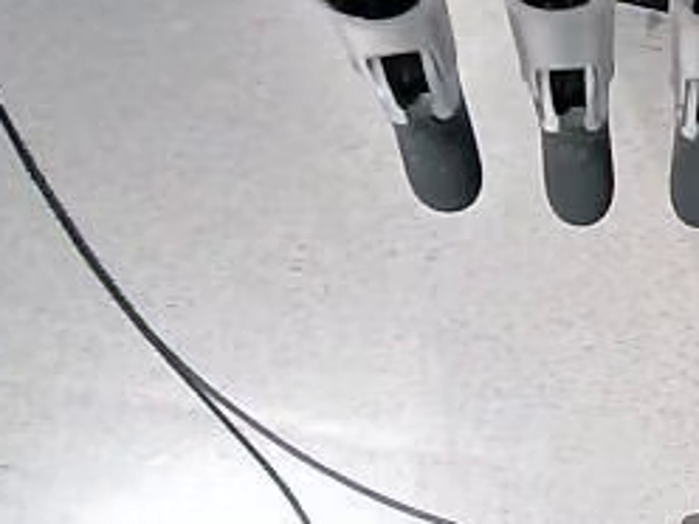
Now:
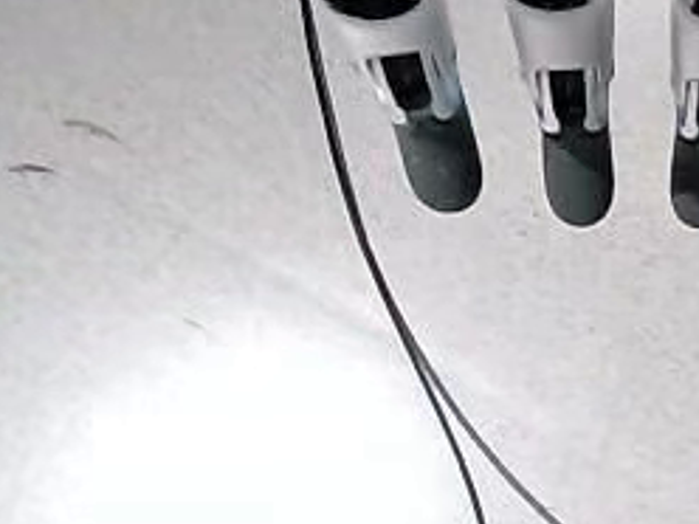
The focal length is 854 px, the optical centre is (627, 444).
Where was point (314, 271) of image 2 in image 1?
[108, 376]
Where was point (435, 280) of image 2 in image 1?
[231, 344]
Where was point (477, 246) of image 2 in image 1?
[260, 298]
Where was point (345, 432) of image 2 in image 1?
[193, 517]
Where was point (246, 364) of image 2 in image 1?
[72, 487]
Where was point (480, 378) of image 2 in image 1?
[308, 421]
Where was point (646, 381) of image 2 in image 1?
[468, 370]
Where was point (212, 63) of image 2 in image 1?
out of view
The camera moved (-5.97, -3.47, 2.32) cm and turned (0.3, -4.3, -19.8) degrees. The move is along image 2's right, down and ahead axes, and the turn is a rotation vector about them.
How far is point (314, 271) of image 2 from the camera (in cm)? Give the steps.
In image 1: (108, 376)
Lens distortion: too large to triangulate
Estimated depth ≈ 60.9 cm
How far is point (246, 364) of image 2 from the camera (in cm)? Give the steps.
In image 1: (72, 487)
Lens distortion: too large to triangulate
Estimated depth ≈ 60.3 cm
